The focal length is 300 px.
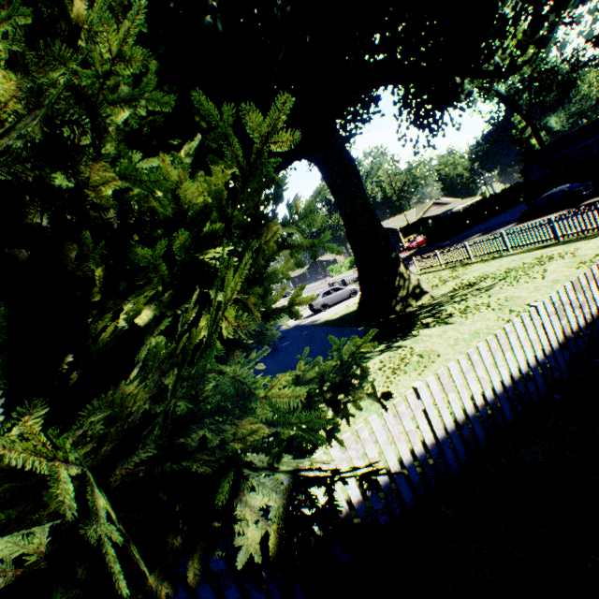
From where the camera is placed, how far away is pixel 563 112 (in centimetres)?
7550

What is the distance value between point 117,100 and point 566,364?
749 cm

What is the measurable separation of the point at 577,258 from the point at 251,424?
14660 millimetres

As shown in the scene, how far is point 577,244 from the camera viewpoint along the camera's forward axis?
42.9 ft

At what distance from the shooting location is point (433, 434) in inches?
177

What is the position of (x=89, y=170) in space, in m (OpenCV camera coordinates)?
(-1.22, -0.75, 1.75)

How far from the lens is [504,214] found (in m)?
40.2

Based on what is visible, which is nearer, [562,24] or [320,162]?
[320,162]

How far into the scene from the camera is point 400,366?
8938 millimetres

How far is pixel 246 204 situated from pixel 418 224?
194 ft

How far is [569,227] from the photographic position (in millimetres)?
14289

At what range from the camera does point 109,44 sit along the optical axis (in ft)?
7.23

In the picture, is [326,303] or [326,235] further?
[326,303]

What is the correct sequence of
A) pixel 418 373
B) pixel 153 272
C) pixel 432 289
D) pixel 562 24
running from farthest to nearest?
pixel 562 24 > pixel 432 289 > pixel 418 373 > pixel 153 272

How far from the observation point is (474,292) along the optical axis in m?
12.8

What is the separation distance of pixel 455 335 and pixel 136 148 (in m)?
9.43

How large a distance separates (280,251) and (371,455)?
298 centimetres

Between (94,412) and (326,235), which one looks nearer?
(94,412)

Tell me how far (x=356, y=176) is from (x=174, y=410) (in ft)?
50.0

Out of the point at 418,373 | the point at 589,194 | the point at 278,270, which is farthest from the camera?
the point at 589,194

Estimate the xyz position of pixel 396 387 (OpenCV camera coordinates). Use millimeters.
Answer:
(2534, 2290, 7836)

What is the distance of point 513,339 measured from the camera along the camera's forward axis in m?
5.05

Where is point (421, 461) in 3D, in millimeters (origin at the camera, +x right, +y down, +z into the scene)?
(1752, 2330, 4297)
